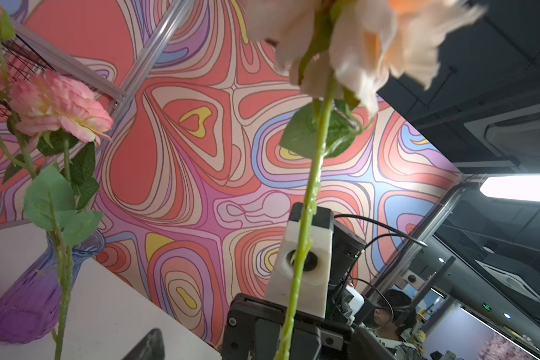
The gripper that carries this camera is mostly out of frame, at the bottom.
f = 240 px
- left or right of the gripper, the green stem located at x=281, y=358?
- Right, no doubt.
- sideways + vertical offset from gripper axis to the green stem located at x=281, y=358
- Move the gripper 1.3 cm to the right and 2.3 cm down.
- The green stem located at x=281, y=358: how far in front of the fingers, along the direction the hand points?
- 0.9 cm or so.
